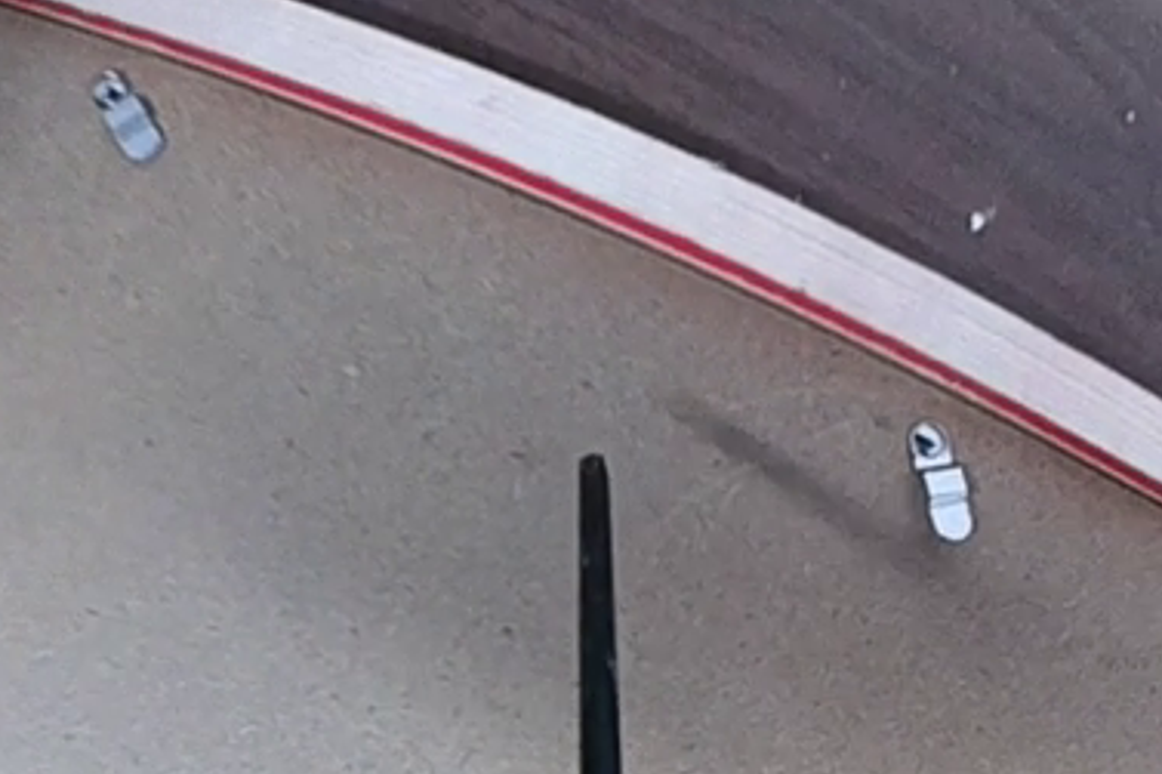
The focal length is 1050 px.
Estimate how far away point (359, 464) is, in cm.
18.2
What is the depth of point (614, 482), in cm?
18.5
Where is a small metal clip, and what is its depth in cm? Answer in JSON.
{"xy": [950, 510], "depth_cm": 18.3}
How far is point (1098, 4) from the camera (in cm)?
21.0
